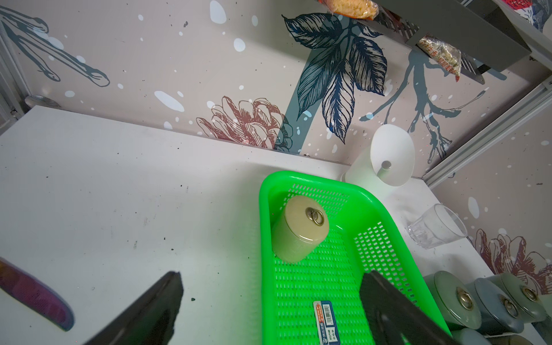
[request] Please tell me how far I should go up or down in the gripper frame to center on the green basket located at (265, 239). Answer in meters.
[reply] The gripper should go 0.103 meters down.
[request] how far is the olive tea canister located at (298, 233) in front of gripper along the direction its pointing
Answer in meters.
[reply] 0.146 meters along the approach axis.
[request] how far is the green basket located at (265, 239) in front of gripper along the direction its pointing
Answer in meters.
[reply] 0.125 meters along the approach axis.
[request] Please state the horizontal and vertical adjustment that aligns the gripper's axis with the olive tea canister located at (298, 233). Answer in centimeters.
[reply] Move 3.7 centimeters right and 11.5 centimeters down.
